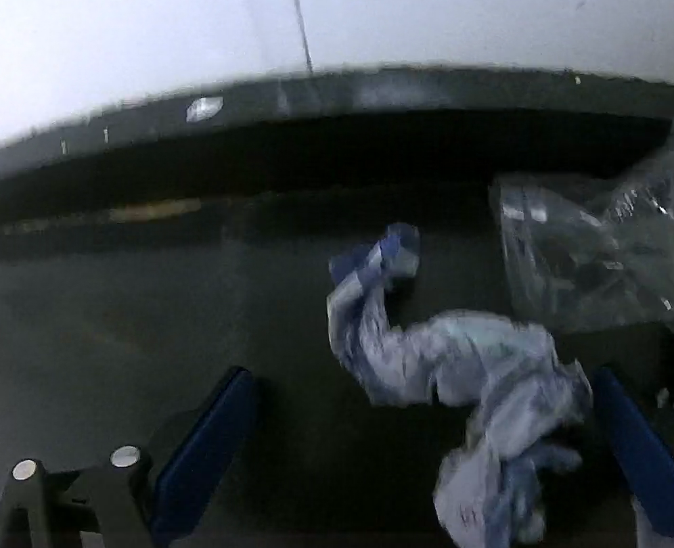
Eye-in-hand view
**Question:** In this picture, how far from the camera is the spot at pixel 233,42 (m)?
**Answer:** 0.105 m.

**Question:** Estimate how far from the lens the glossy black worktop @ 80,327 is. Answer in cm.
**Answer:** 14.5 cm.

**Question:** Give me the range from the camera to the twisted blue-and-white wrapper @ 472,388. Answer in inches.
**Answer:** 3.6 in.

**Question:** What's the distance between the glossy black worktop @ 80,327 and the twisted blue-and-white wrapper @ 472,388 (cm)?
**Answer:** 14.7 cm.

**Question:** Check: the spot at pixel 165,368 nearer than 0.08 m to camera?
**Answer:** No.

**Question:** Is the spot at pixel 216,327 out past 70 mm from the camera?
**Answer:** Yes.

